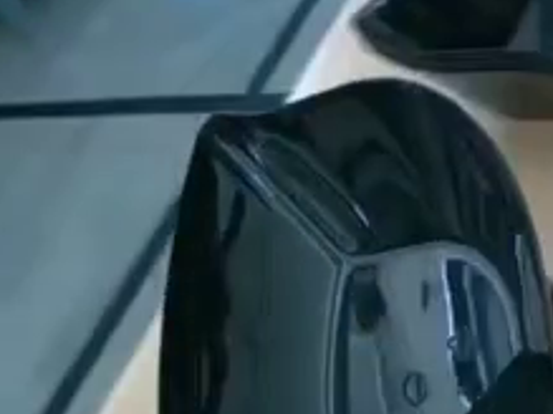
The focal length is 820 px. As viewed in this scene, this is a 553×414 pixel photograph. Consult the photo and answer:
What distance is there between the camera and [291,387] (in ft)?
0.50

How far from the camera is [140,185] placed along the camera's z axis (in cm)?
228.2

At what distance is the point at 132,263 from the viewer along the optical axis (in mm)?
2068

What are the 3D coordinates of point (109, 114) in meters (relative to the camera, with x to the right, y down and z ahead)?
(-0.473, -0.270, 2.648)

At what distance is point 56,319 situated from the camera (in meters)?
2.08

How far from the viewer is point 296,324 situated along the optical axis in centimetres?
15.6

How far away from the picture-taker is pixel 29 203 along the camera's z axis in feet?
8.31

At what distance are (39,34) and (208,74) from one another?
112.1 centimetres

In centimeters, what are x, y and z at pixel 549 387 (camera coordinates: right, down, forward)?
(3.0, 2.0, 8.8)

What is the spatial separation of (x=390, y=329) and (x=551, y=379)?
0.06 meters

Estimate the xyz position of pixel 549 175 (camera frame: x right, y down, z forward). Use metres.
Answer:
(0.136, -0.017, 0.397)

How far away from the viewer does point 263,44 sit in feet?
8.03

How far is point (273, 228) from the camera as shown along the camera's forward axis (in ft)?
0.54

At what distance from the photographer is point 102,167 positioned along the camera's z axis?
2443 millimetres
